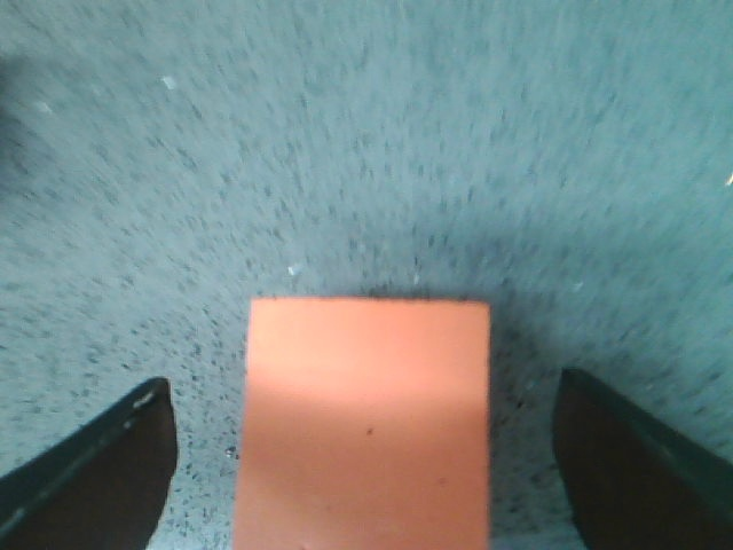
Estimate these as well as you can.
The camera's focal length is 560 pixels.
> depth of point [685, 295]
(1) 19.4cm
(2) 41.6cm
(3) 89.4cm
1
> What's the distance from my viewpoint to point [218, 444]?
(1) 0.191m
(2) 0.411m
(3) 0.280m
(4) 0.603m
1
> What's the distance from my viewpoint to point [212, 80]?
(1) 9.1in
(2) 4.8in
1
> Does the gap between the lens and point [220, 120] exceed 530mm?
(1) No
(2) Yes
1
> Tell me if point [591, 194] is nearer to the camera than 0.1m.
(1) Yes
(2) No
2
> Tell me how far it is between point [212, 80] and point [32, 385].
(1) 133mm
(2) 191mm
1
